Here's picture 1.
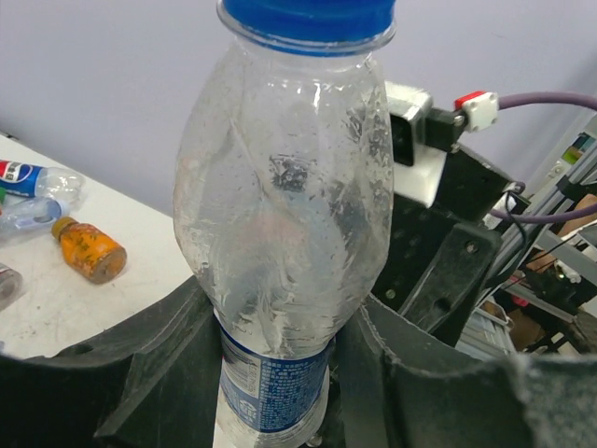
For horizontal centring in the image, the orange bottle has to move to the right.
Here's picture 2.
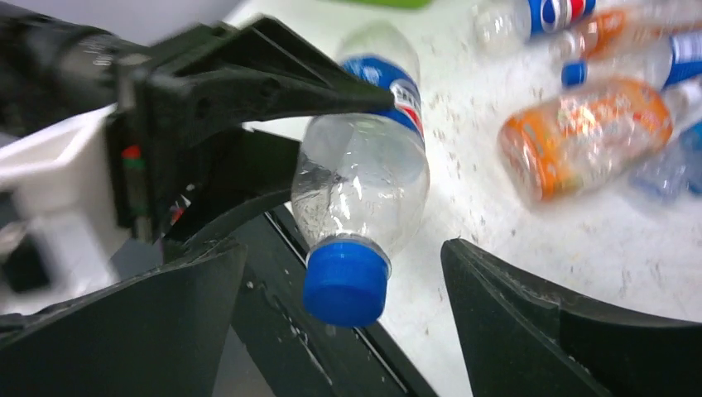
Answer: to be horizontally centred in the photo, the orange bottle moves left.
